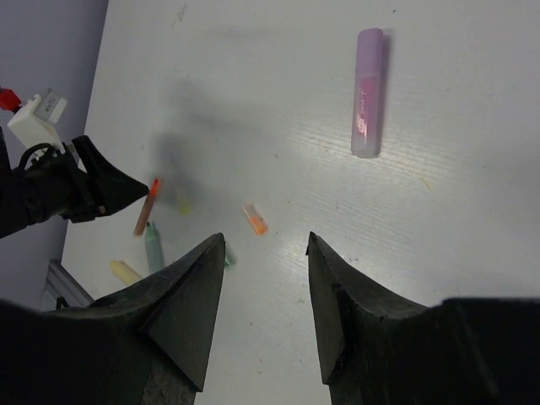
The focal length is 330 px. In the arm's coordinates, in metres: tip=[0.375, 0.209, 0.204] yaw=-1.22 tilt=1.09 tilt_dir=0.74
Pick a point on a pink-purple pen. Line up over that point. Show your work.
Pink-purple pen: at (369, 94)
Where the gripper would land: (398, 235)
Error right in the picture: about -0.017 m
Error up in the picture: about 0.131 m
Picture right, in the arm's axes = (cos(yaw), sin(yaw)) = (cos(-1.22), sin(-1.22)) = (0.344, -0.939)
Picture up, in the arm's axes = (-sin(yaw), cos(yaw)) = (0.939, 0.344)
Move = error right * picture right + error up * picture up = -0.017 * (0.344, -0.939) + 0.131 * (0.939, 0.344) = (0.117, 0.061) m
New position = tip + move = (0.375, 0.209) + (0.117, 0.061) = (0.492, 0.270) m
Distance to move = sqrt(0.117^2 + 0.061^2) = 0.132 m
Already lined up (within 0.02 m)? 0.132 >= 0.02, so no
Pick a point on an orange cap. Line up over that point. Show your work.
Orange cap: at (255, 219)
Where the gripper would land: (398, 235)
Error right in the picture: about -0.164 m
Error up in the picture: about 0.017 m
Picture right, in the arm's axes = (cos(yaw), sin(yaw)) = (cos(-1.22), sin(-1.22)) = (0.344, -0.939)
Picture up, in the arm's axes = (-sin(yaw), cos(yaw)) = (0.939, 0.344)
Move = error right * picture right + error up * picture up = -0.164 * (0.344, -0.939) + 0.017 * (0.939, 0.344) = (-0.040, 0.160) m
New position = tip + move = (0.375, 0.209) + (-0.040, 0.160) = (0.335, 0.369) m
Distance to move = sqrt((-0.040)^2 + 0.160^2) = 0.165 m
Already lined up (within 0.02 m)? 0.165 >= 0.02, so no
